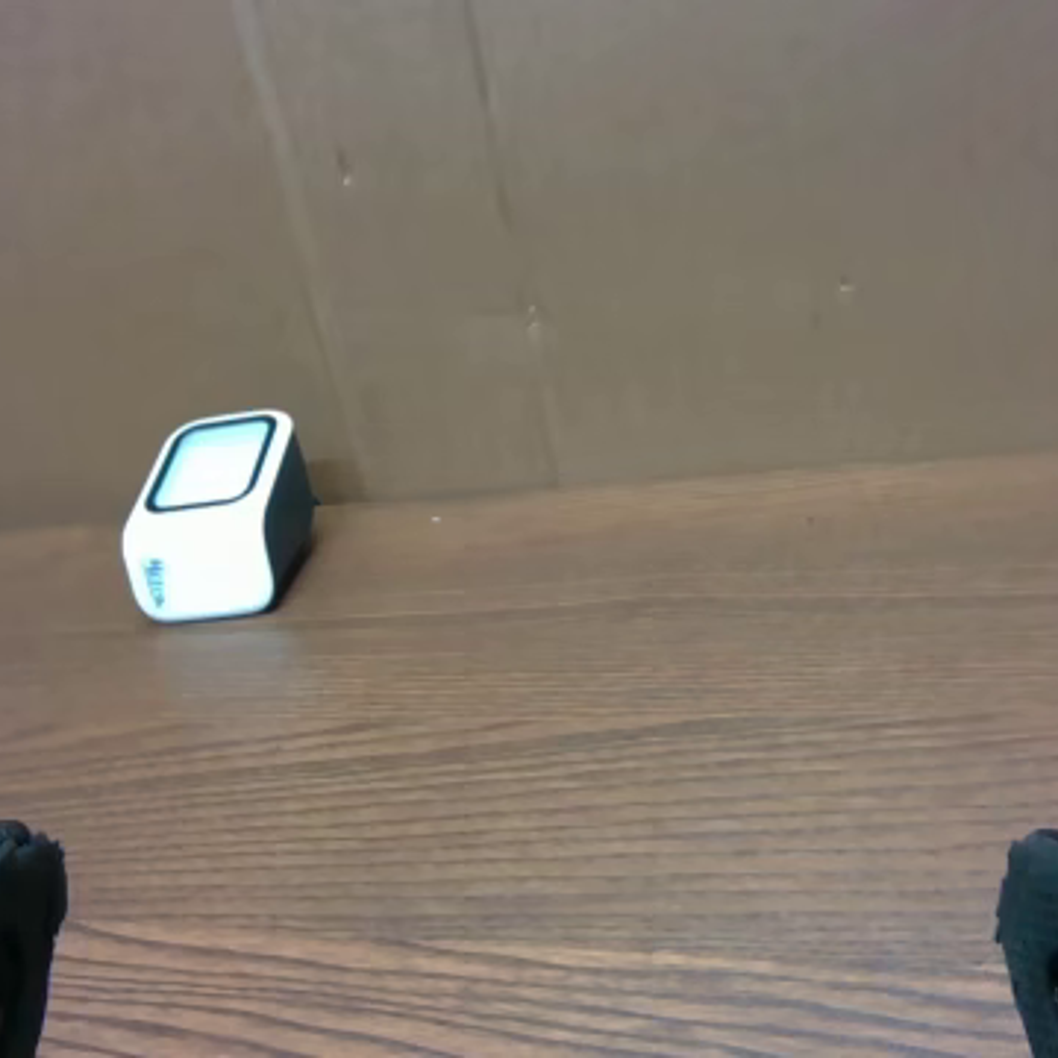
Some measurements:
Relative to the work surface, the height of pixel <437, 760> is 0.0 cm.
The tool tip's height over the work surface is 18.6 cm.
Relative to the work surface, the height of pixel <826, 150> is 19.2 cm.
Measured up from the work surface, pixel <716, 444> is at 2.1 cm.
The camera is 25.7 cm above the work surface.
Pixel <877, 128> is 19.9 cm above the work surface.
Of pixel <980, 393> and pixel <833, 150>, pixel <833, 150> is higher.
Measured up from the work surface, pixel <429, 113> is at 24.8 cm.
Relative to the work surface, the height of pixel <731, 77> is 23.8 cm.
